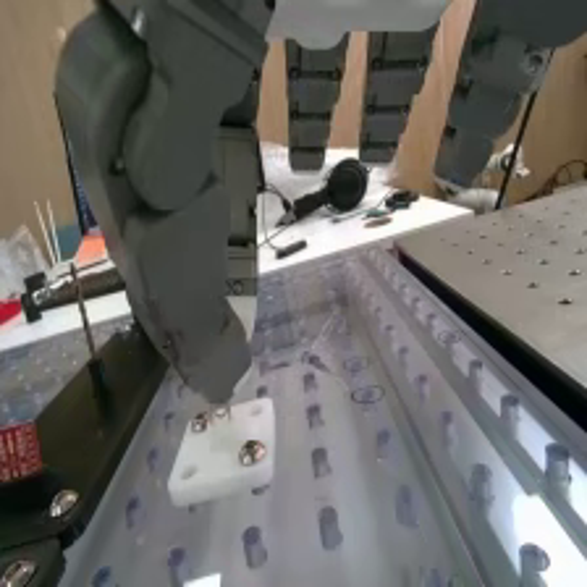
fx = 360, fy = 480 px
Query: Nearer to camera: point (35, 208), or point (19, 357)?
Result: Point (19, 357)
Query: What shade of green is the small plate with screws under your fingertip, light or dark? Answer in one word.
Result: White
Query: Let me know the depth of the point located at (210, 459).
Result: 140 millimetres
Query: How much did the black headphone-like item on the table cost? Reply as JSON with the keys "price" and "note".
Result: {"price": null, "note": "The price can't be told from the photo."}
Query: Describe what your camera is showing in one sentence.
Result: Your grey robotic fingers are over a translucent surface, with one fingertip at a small white plate with screws, while a white table with a black headphone-like item and other odds and ends stands behind.
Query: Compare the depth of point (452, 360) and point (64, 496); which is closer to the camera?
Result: Point (64, 496)
